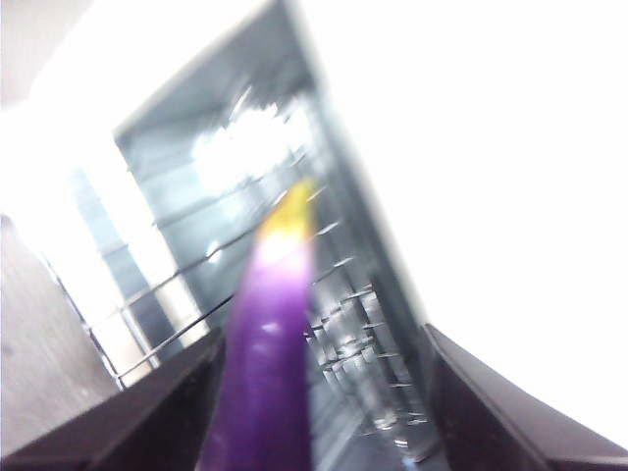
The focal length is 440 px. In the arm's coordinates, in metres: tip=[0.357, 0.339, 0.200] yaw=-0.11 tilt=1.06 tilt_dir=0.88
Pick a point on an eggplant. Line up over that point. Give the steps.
Eggplant: pixel (263, 364)
Where the gripper would land: (90, 388)
Gap right in the image: about 0.024 m
Gap up in the image: about 0.003 m
Image right, in the arm's axes = (cos(yaw), sin(yaw)) = (cos(-0.11), sin(-0.11)) = (0.994, -0.110)
Image up, in the arm's axes = (-sin(yaw), cos(yaw)) = (0.110, 0.994)
Move = gap right * image right + gap up * image up = 0.024 * (0.994, -0.110) + 0.003 * (0.110, 0.994) = (0.024, 0.000) m
Goal = tip + move = (0.357, 0.339) + (0.024, 0.000) = (0.381, 0.339) m
Distance to move = sqrt(0.024^2 + 0.000^2) = 0.024 m
Lined up already (within 0.02 m)? 0.024 >= 0.02, so no
